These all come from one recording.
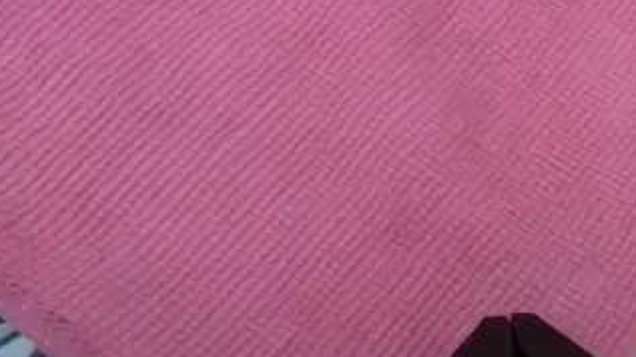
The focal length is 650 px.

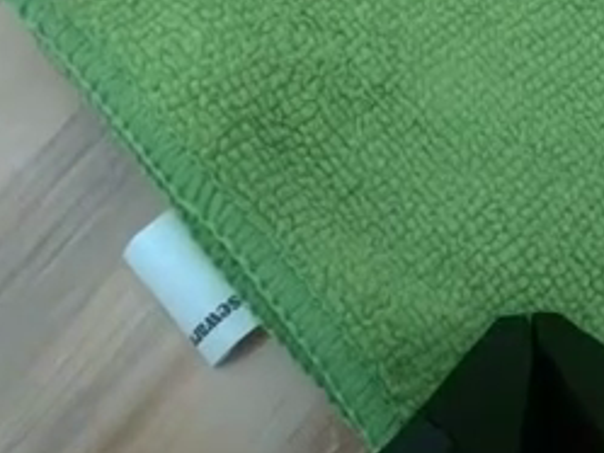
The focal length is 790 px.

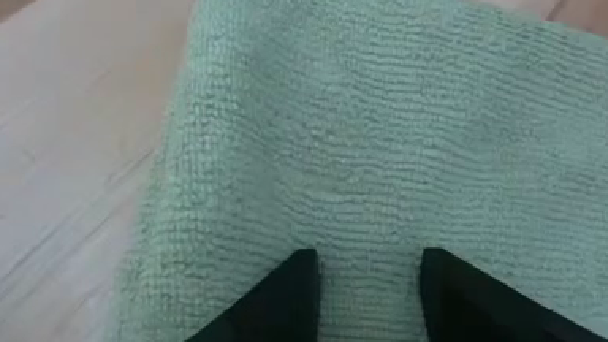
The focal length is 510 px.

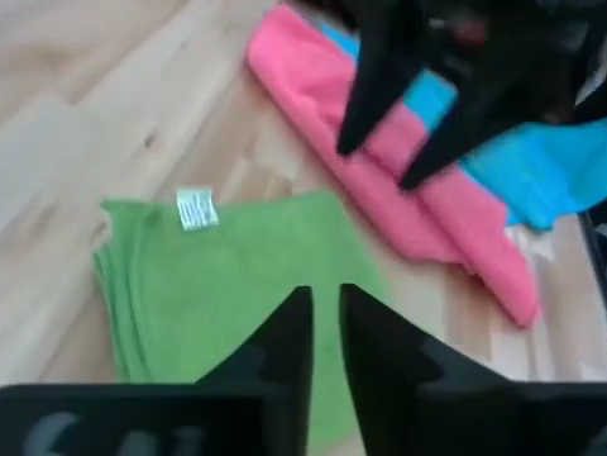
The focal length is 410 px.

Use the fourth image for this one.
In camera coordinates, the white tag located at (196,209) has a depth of 24.2 cm.
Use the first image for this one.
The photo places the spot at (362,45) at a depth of 13.3 cm.
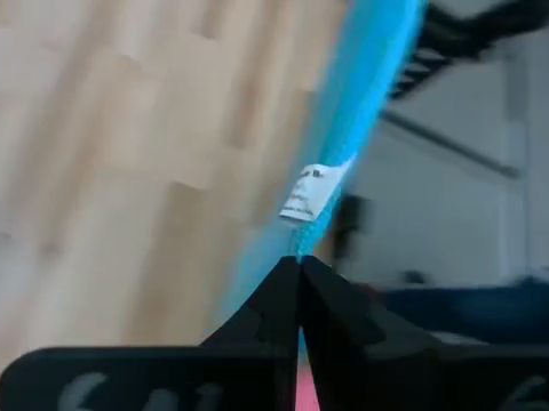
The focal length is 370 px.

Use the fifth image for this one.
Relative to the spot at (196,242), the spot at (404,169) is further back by 134.4 cm.
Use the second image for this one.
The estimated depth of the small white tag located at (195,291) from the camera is 11.3 cm.
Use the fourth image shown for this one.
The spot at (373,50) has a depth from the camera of 20.2 cm.
